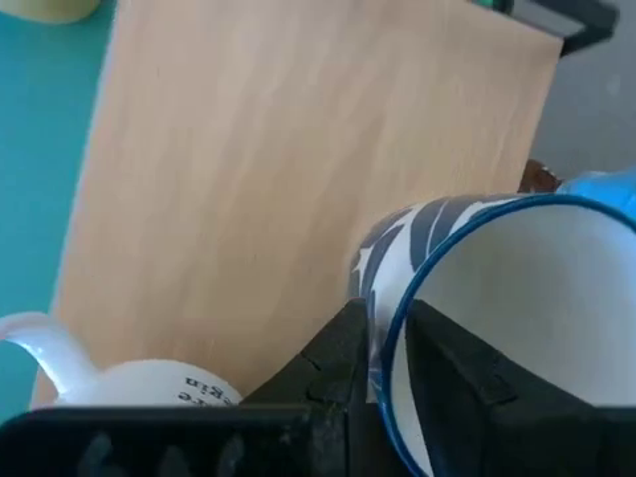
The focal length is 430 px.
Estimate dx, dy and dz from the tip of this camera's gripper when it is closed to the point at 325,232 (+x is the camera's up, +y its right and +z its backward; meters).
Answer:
(0.023, -0.014, -0.093)

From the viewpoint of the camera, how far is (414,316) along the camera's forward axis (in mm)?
94

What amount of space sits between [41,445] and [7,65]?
0.362 m

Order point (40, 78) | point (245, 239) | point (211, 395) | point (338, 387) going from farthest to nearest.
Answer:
1. point (40, 78)
2. point (245, 239)
3. point (211, 395)
4. point (338, 387)

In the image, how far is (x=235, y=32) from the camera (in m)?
0.186

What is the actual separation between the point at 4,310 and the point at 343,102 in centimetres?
30.3

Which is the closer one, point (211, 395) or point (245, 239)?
point (211, 395)

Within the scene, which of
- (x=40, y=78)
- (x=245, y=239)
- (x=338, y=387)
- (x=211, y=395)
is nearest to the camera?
(x=338, y=387)

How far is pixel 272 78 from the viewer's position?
0.190 meters

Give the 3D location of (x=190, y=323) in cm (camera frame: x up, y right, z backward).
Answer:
(-3.9, -5.8, -20.0)

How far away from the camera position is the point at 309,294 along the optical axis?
204 millimetres

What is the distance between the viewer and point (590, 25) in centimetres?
17.2

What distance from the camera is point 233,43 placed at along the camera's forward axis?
0.613ft

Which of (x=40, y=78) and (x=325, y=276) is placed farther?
(x=40, y=78)

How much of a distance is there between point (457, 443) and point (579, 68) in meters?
1.336

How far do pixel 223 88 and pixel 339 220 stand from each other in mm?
77

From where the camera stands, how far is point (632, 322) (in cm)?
11.8

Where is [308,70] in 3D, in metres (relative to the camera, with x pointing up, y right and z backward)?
(0.074, -0.004, -0.191)

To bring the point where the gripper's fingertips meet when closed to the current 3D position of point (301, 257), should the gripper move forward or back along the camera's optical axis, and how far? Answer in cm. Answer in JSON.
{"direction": "forward", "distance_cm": 9.3}

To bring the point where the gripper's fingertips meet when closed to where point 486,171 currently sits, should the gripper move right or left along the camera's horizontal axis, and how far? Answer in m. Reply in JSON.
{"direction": "right", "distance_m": 0.065}

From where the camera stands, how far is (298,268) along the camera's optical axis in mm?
202

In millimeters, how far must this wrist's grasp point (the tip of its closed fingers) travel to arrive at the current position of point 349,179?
102

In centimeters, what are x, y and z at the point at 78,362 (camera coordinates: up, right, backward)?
(-5.0, -9.6, -17.8)

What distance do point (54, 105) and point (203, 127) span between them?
0.194m

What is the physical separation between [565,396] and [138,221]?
0.178 meters

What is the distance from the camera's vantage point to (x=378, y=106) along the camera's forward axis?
0.642ft
